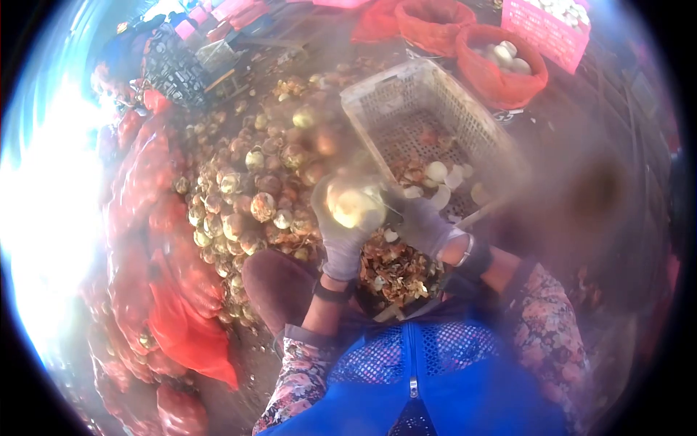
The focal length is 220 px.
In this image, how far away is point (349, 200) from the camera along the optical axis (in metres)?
0.308

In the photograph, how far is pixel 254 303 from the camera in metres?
0.385

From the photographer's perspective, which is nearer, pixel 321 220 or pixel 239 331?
pixel 321 220

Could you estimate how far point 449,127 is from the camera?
76.2cm

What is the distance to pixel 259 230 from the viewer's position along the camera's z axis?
70.0 centimetres

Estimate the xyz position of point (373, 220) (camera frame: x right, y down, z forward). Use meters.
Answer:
(0.037, 0.022, 0.307)

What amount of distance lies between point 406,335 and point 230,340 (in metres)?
0.882

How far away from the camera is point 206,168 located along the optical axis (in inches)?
29.87

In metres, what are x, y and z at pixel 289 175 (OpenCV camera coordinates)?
(-0.203, -0.102, 0.776)

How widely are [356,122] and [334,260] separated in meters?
0.413

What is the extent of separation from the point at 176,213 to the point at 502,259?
1.165 meters

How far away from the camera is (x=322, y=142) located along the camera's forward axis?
775 millimetres

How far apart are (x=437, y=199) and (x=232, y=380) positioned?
3.982 ft

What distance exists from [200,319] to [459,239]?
3.354ft

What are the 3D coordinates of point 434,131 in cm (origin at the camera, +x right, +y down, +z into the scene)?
(34.5, -28.3, 79.7)

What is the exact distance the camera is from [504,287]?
0.260 metres

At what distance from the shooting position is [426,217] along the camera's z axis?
0.311m

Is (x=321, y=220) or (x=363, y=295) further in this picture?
(x=363, y=295)

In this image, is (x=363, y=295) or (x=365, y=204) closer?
(x=365, y=204)

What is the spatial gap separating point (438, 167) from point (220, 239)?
0.830 metres

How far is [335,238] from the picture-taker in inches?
12.59
